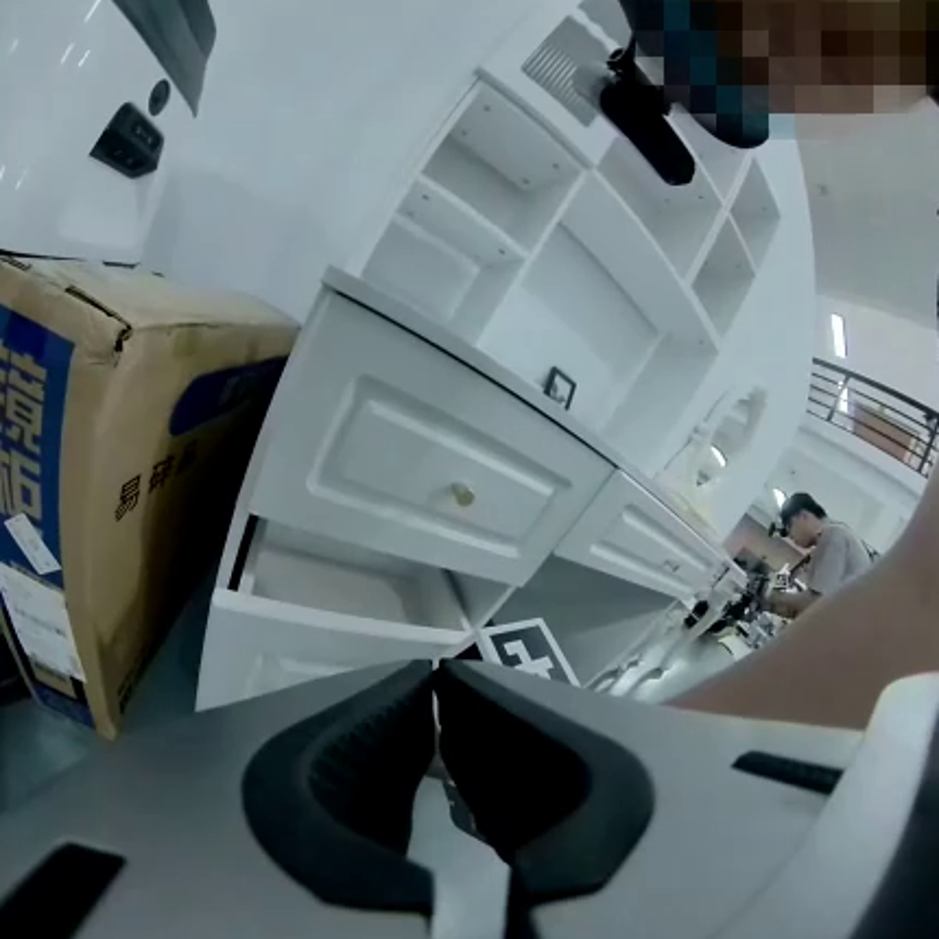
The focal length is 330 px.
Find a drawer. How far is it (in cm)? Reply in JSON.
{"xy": [389, 448], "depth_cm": 31.3}
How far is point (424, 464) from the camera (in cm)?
33.2
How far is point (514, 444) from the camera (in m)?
0.35
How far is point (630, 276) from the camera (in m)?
0.80
